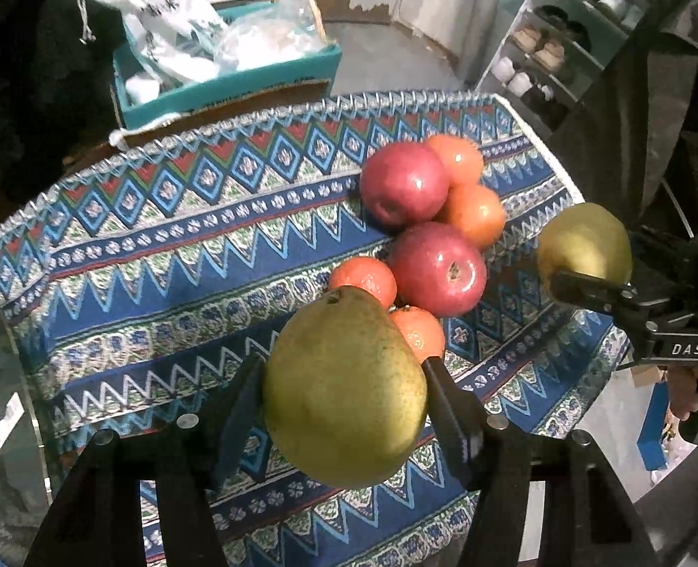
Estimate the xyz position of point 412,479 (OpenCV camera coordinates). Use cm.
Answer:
(4.4, 13.3, 17.6)

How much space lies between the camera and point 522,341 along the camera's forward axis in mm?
246

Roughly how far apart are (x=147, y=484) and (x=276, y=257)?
0.190 m

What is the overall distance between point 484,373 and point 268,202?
22.8 centimetres

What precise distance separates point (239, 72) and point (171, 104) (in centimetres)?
10.2

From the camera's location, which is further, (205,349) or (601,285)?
(205,349)

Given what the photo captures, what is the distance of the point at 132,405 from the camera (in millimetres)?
147

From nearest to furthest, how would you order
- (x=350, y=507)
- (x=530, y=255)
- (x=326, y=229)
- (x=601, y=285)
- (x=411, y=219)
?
(x=601, y=285) < (x=350, y=507) < (x=411, y=219) < (x=326, y=229) < (x=530, y=255)

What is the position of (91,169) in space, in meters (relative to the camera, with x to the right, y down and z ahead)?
(-0.234, -0.104, 0.191)

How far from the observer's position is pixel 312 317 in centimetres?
10.2

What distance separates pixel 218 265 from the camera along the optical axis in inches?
8.41

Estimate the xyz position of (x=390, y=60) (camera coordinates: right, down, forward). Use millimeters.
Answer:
(191, -990, 1095)

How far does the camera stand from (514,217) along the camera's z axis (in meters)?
0.309

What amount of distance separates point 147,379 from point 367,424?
156mm

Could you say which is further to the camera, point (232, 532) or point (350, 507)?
point (350, 507)

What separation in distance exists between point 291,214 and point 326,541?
248 millimetres

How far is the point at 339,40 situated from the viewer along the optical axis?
1097mm

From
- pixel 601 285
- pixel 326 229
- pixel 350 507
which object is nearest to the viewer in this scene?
pixel 601 285

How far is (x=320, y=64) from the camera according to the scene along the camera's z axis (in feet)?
1.284

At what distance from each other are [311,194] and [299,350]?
192 millimetres

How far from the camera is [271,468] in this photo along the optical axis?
166 millimetres

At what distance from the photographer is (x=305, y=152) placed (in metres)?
0.262

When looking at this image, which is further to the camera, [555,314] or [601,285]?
[555,314]
